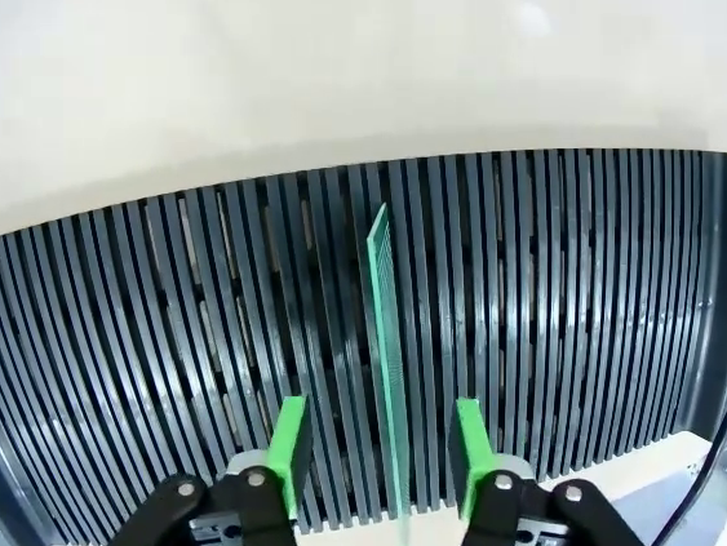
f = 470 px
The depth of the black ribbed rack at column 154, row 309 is eighteen centimetres.
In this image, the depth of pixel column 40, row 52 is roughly sixteen centimetres.
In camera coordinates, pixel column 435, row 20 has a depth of eighteen centimetres.
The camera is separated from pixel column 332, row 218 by eighteen centimetres.
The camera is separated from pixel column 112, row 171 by eighteen centimetres.
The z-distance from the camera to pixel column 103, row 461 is nineteen centimetres.
